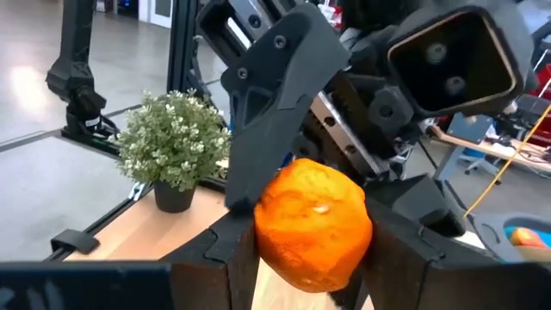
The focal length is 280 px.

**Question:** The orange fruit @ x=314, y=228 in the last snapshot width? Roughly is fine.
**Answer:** 3 cm

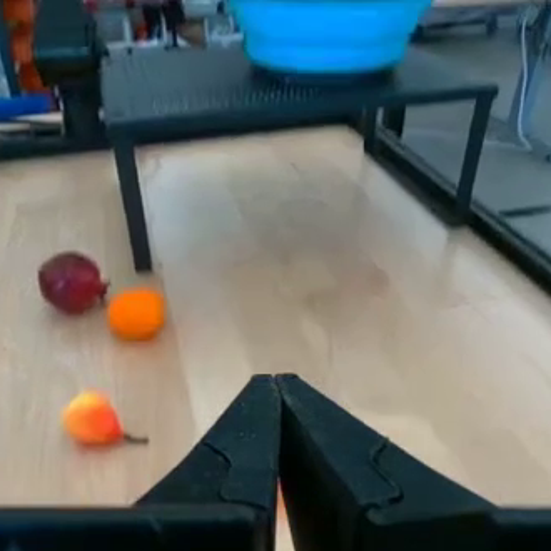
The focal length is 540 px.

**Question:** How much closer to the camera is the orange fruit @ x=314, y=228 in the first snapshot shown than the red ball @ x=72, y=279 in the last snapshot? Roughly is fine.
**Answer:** 34 cm

